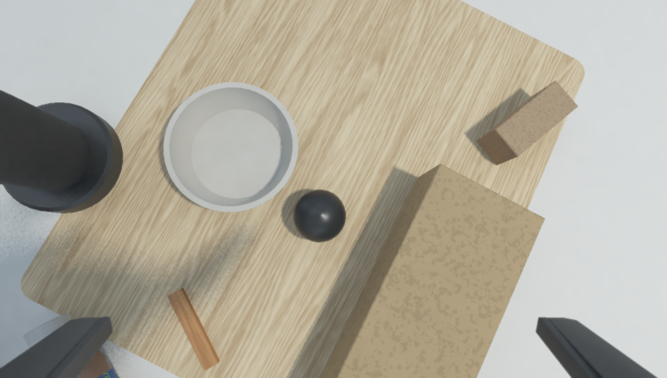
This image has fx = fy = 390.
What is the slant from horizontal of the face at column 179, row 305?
0°.
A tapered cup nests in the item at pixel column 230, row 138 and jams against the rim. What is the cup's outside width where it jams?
10 cm.
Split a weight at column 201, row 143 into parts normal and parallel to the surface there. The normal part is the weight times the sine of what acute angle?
90°.
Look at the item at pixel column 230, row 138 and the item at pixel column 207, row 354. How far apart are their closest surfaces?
7 cm.
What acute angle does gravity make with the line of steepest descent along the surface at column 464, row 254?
90°.
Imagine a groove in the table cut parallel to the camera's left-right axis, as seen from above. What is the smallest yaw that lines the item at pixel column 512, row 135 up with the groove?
38°.
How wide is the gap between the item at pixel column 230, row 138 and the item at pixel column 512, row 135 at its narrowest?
16 cm.
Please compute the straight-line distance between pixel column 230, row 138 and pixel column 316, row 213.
11 cm.
